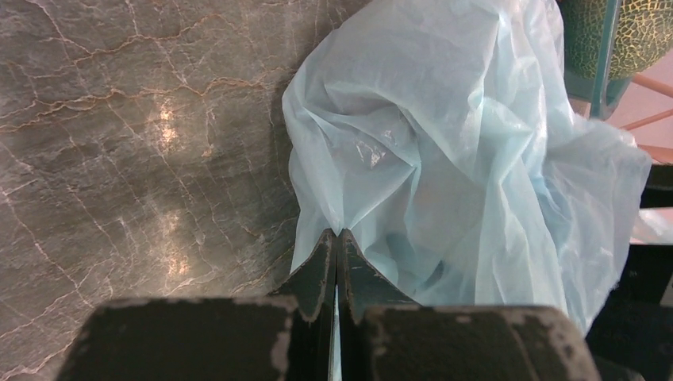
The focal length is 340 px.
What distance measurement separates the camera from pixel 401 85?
168 mm

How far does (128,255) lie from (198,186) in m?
0.04

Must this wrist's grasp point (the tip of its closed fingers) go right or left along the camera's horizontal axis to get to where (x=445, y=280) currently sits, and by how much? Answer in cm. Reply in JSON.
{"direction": "right", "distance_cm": 5.4}

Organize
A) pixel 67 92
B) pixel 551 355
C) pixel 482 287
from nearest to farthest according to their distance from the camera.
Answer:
pixel 551 355
pixel 67 92
pixel 482 287

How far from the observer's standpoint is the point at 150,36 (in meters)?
0.13

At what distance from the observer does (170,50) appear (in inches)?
5.37

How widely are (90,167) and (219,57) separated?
6.8 centimetres

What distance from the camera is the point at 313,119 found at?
169mm

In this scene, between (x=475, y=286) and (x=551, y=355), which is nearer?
(x=551, y=355)

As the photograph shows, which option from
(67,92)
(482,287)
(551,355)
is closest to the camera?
(551,355)

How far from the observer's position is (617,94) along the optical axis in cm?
38.2

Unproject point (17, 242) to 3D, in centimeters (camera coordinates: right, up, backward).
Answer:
(-11.4, -1.8, -11.9)

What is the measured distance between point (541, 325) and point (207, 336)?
31mm

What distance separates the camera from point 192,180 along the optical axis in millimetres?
157

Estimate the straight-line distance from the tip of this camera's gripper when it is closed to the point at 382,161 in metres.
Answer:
0.05

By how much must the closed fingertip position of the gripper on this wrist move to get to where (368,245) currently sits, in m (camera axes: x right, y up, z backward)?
(0.015, -0.008, -0.022)

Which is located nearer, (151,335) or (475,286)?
(151,335)

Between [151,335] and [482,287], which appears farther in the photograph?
[482,287]

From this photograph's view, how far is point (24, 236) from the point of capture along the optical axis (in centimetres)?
12.0

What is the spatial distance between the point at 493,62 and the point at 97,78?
173 millimetres

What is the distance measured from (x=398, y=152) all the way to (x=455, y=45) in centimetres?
5.8

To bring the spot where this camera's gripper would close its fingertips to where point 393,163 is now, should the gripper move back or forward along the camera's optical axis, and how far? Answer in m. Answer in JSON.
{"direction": "forward", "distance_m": 0.023}

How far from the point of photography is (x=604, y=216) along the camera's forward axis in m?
0.18

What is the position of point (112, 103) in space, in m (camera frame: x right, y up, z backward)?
(-0.086, 0.033, -0.128)

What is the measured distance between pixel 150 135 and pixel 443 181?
0.13m

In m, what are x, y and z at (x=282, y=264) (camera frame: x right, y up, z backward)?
(-0.037, -0.044, -0.209)

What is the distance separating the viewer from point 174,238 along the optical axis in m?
0.16
